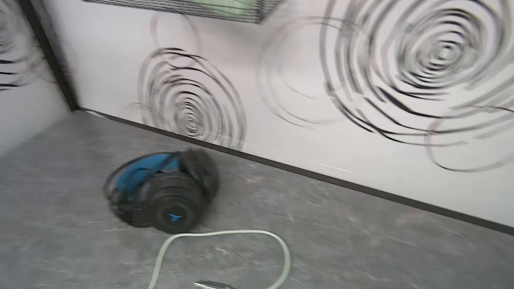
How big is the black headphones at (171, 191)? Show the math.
True span ≈ 20.9 cm
Edges: (107, 200), (218, 186)
Span in the image = √((218 − 107)² + (200 − 186)²) = 112 px
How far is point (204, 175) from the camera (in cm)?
41.3
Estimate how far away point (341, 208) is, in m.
0.46
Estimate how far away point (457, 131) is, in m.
0.40
